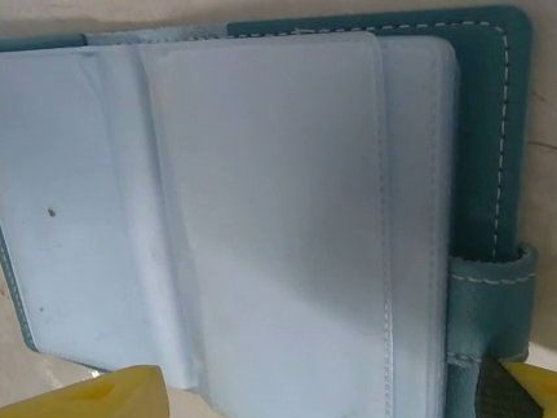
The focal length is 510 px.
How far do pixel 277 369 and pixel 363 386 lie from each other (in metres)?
0.02

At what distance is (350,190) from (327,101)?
0.02 m

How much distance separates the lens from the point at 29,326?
0.582 feet

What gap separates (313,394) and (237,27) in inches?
3.22

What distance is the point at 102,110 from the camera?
126 millimetres

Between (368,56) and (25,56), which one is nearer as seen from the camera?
(368,56)

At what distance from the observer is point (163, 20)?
11.8cm

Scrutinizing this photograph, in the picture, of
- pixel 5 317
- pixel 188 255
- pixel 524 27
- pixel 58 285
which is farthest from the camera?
pixel 5 317

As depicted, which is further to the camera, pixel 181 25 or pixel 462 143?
pixel 181 25

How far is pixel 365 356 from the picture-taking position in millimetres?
102

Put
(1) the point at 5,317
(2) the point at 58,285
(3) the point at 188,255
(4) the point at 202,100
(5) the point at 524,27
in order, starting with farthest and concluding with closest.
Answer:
(1) the point at 5,317 → (2) the point at 58,285 → (3) the point at 188,255 → (4) the point at 202,100 → (5) the point at 524,27

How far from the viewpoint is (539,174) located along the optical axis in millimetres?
88

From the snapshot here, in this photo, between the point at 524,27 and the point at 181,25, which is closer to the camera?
the point at 524,27

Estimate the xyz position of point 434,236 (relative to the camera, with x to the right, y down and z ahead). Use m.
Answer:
(0.027, 0.005, 0.085)

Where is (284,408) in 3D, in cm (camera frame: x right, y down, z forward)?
(0.2, 4.7, 12.1)

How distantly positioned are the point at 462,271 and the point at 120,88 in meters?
0.09

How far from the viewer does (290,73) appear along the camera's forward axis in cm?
9.1

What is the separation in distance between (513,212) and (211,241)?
6.5 centimetres

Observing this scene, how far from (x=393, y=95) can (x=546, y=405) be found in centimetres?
5.1

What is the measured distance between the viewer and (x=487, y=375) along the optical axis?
0.279 feet

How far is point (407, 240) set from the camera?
0.09m

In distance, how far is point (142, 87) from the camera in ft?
0.39

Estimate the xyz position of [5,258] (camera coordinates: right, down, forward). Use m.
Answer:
(-0.089, 0.016, 0.172)
